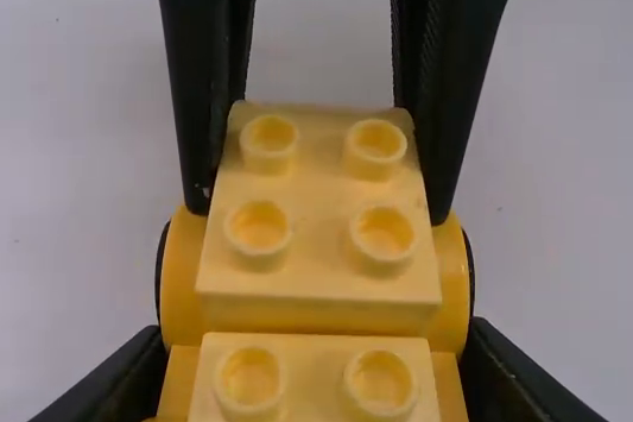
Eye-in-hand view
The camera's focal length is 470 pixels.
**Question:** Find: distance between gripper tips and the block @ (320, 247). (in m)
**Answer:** 0.035

